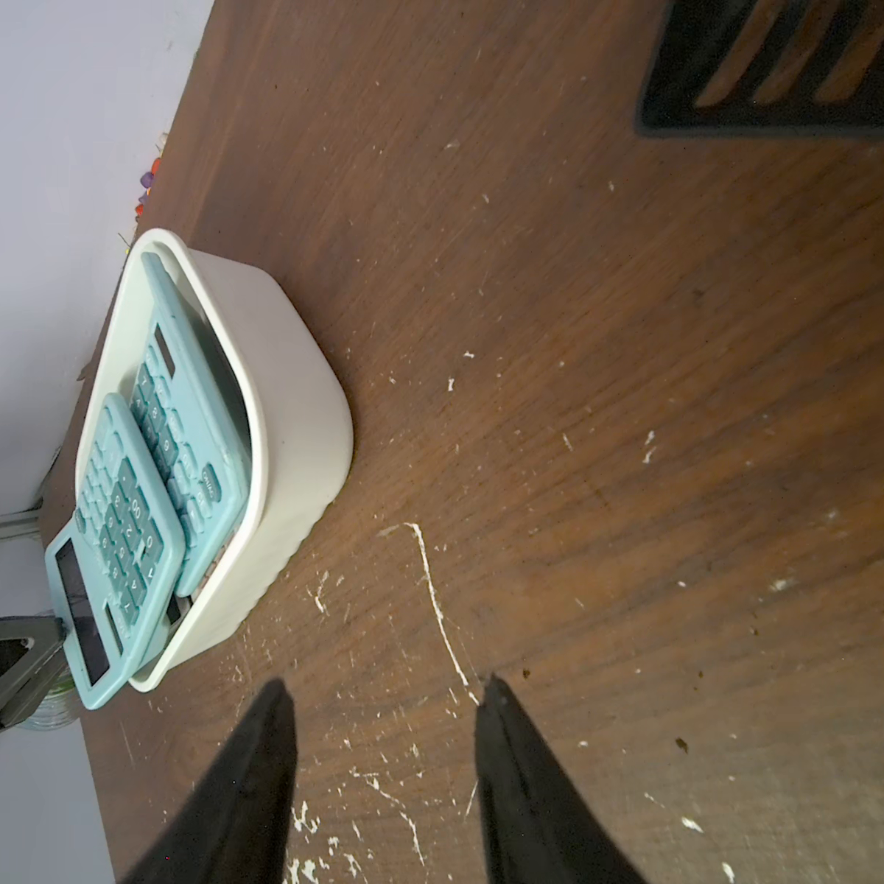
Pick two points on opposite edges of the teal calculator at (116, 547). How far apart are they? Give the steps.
Physical size: about 17.0 cm
Edges: (85, 704), (139, 435)
Apparent size = sqrt((139 - 85)^2 + (704 - 435)^2) = 274 px
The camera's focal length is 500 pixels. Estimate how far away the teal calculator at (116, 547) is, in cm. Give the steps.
Distance = focal length * physical size / apparent size = 500 * 17.0 / 274 = 31.0 cm
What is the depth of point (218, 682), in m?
0.371
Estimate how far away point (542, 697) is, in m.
0.189
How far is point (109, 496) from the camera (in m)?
0.296
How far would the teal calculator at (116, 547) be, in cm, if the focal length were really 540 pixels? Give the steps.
Distance = focal length * physical size / apparent size = 540 * 17.0 / 274 = 33.5 cm
